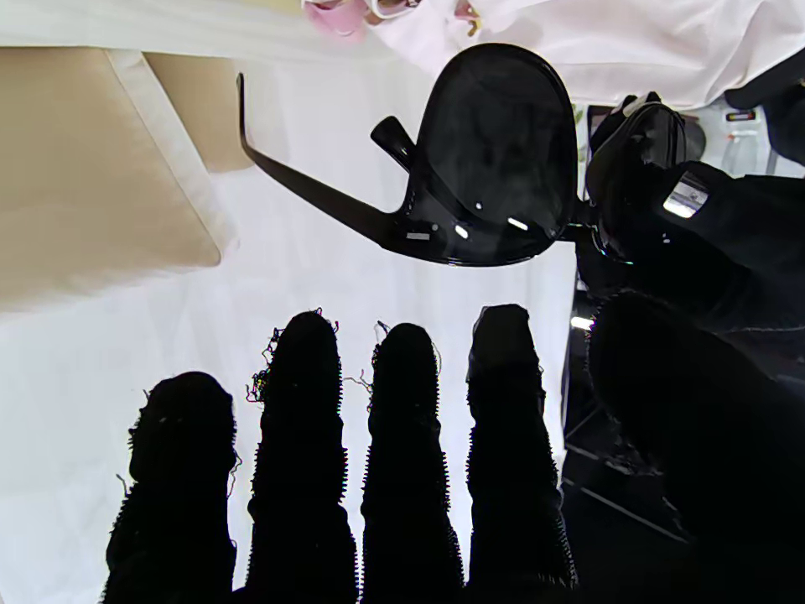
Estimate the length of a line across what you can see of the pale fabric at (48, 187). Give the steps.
Real span ≈ 21.8 cm
Edge pixels: (48, 49), (48, 304)
Span in pixels = 304 - 49 = 255 px
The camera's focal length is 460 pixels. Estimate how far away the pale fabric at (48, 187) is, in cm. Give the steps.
Distance from the camera = focal length * real span / span in pixels = 460 * 21.8 / 255 = 39.3 cm
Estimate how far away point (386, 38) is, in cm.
43.8
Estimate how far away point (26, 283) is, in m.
0.377
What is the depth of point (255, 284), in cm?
53.8
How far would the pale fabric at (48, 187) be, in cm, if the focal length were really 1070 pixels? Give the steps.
Distance from the camera = focal length * real span / span in pixels = 1070 * 21.8 / 255 = 91.5 cm
